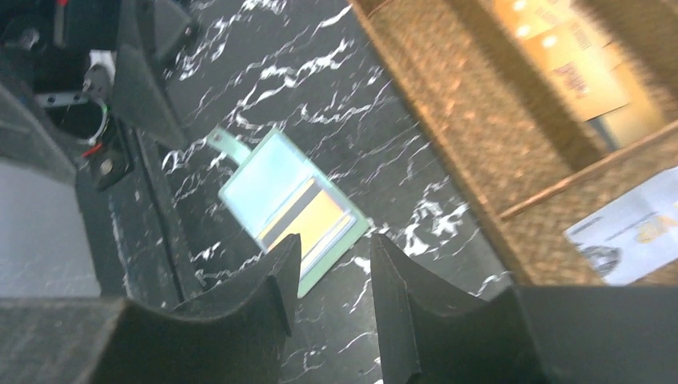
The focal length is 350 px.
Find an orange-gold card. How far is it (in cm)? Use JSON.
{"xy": [568, 58], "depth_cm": 28.5}
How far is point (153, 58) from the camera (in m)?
0.28
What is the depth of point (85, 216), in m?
0.49
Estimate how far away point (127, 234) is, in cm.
45.4
